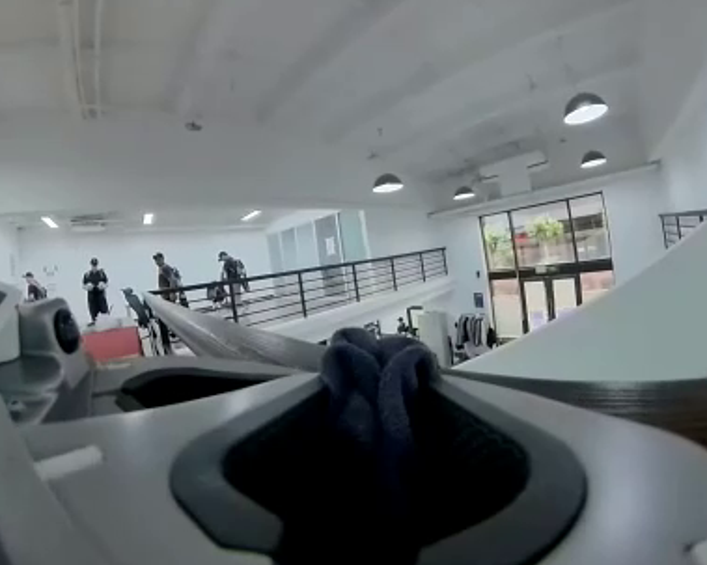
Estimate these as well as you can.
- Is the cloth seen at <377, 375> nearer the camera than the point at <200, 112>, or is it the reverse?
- the cloth seen at <377, 375>
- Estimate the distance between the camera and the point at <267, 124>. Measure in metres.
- 4.08 m
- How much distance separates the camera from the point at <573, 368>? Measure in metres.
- 1.24 m
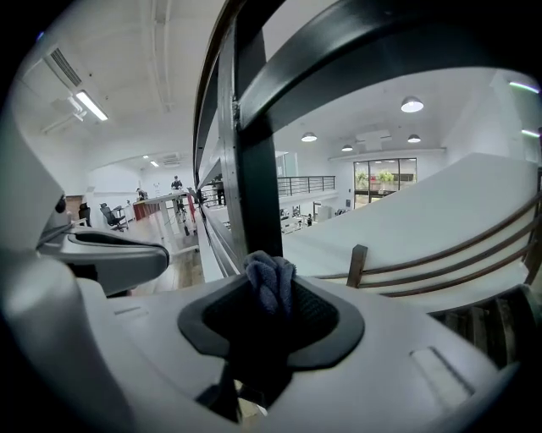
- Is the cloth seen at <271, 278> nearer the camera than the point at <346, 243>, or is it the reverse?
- the cloth seen at <271, 278>
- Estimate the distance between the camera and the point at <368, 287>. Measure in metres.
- 1.27 m
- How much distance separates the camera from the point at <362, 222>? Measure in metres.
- 1.31 m
